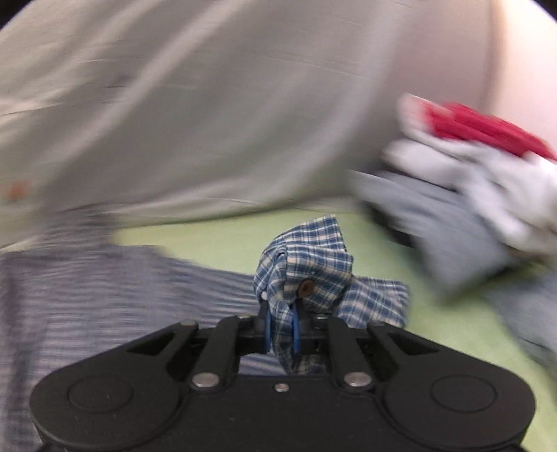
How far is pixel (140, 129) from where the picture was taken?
32.7cm
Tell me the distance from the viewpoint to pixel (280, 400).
4.9cm
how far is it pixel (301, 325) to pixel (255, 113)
34.5cm
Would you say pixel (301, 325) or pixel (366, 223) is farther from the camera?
pixel (366, 223)
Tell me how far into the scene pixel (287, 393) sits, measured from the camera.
5.1cm
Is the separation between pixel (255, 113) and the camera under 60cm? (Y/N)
Y
